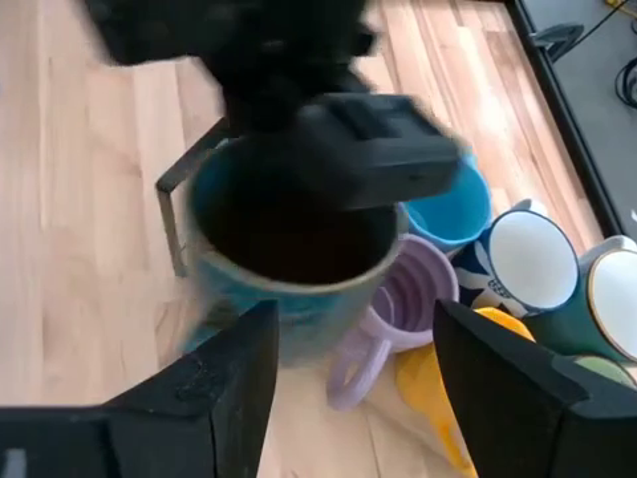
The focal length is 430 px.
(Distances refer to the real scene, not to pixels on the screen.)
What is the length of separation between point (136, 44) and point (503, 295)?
1.015 feet

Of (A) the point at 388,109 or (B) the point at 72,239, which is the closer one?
(A) the point at 388,109

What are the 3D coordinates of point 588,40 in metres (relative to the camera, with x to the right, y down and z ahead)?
(1.412, -1.036, 2.217)

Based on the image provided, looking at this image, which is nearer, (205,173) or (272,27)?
(272,27)

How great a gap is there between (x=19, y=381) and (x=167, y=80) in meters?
0.345

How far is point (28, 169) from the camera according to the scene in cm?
42.2

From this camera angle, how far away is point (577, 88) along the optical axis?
6.735 ft

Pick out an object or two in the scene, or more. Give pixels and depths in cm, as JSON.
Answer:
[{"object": "dark mug", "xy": [284, 246], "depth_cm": 24.3}]

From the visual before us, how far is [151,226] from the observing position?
43.3cm

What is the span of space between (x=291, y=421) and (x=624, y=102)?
2.443 metres

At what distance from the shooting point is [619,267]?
0.349m

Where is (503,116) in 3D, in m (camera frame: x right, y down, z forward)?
(0.267, -0.177, 0.614)

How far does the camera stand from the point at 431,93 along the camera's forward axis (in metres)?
0.595

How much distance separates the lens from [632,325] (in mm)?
332

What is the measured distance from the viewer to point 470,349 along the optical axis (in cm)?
8.5

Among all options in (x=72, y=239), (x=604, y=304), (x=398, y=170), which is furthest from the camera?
(x=72, y=239)

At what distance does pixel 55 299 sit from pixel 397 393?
0.325 m

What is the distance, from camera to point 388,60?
0.597 m
